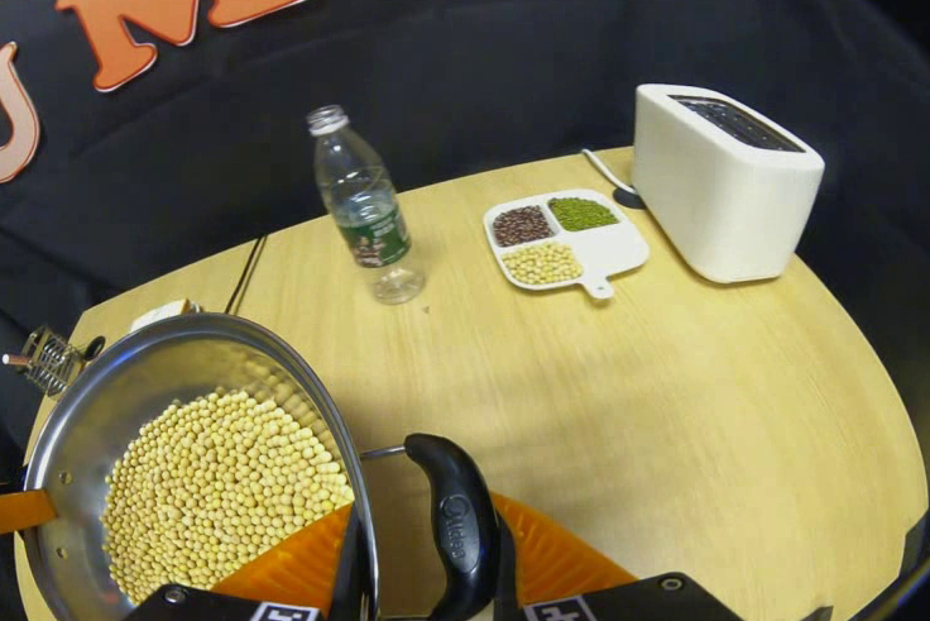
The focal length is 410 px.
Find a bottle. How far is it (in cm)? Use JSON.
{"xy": [353, 177], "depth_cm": 30.9}
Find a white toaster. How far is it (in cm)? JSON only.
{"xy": [723, 171], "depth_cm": 22.4}
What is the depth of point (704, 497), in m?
0.206
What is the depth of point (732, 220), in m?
0.250
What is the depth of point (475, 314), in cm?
38.3
